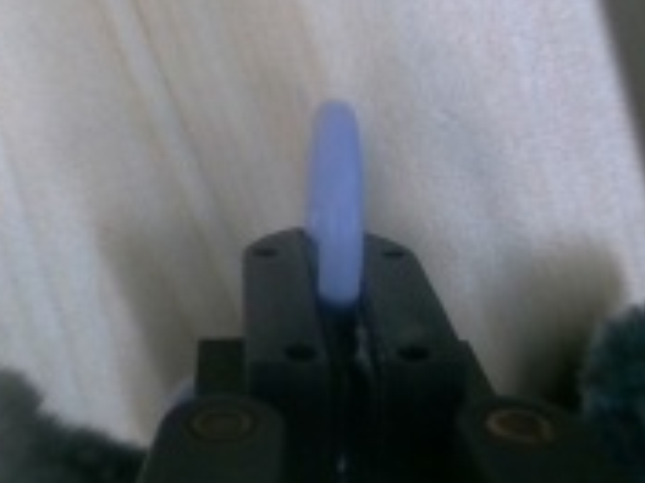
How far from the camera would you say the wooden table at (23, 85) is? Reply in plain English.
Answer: In camera coordinates, the wooden table at (23, 85) has a depth of 0.110 metres.
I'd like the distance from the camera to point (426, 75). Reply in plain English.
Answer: The photo places point (426, 75) at a depth of 0.109 metres.
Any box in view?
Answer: no
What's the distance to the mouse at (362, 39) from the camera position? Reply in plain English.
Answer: There isn't a mouse in this view.
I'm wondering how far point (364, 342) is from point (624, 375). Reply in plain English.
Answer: A straight line from point (624, 375) to point (364, 342) would be 0.028 metres long.
